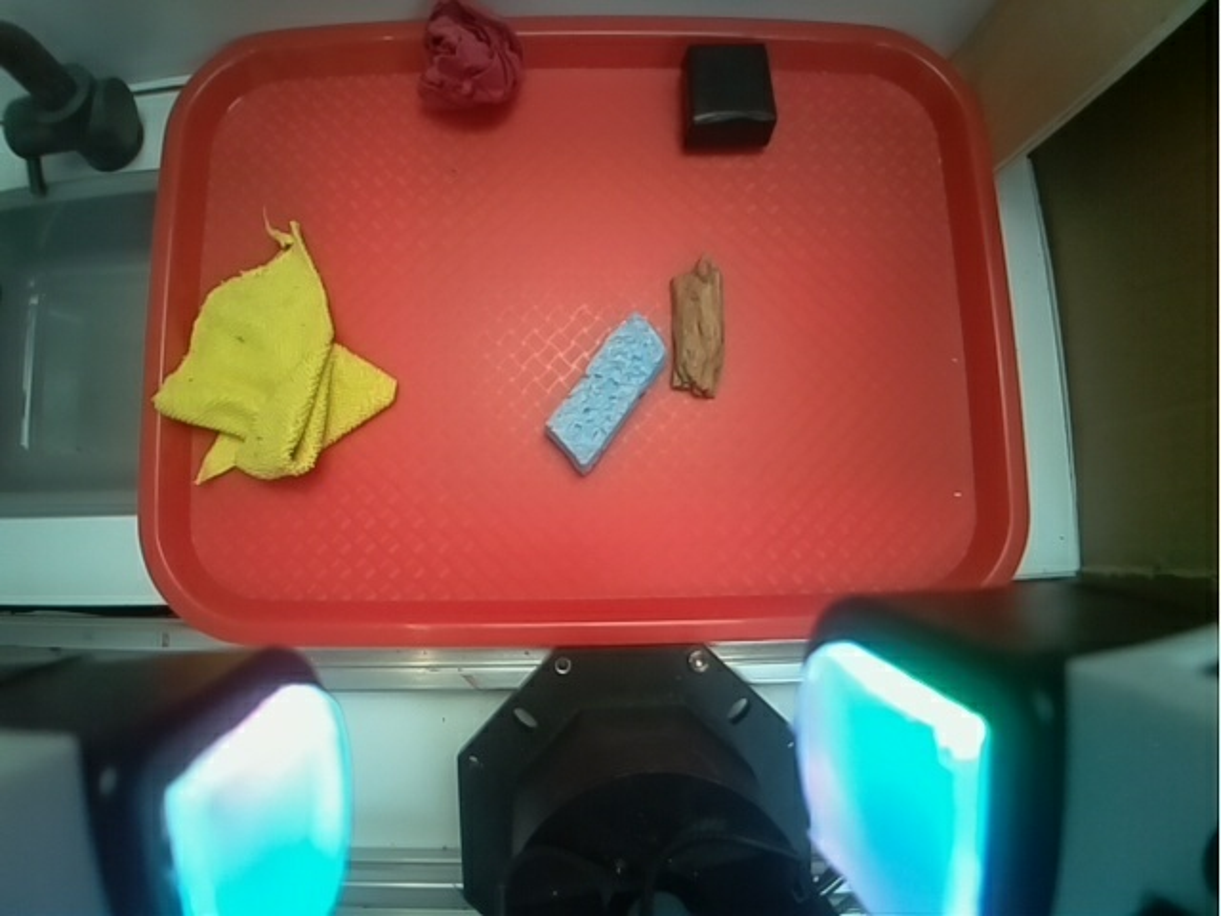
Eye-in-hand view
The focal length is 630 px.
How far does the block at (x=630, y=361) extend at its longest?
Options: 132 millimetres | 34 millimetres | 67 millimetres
67 millimetres

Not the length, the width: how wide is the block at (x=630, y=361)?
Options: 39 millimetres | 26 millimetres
26 millimetres

